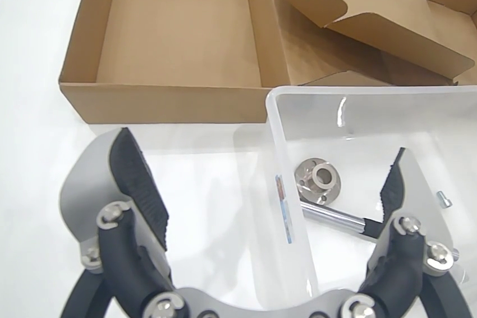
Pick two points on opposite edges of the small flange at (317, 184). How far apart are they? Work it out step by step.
Real span ≈ 5.3 cm
Opposite edges: (317, 158), (317, 204)
Apparent span = 204 − 158 = 46 px
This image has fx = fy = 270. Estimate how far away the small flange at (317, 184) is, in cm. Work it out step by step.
Depth = focal length × real span ÷ apparent span = 270 × 5.3 ÷ 46 = 31.1 cm
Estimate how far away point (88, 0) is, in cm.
30.7
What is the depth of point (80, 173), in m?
0.089
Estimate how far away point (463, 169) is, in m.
0.357
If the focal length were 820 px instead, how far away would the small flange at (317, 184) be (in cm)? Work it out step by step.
Depth = focal length × real span ÷ apparent span = 820 × 5.3 ÷ 46 = 94.5 cm
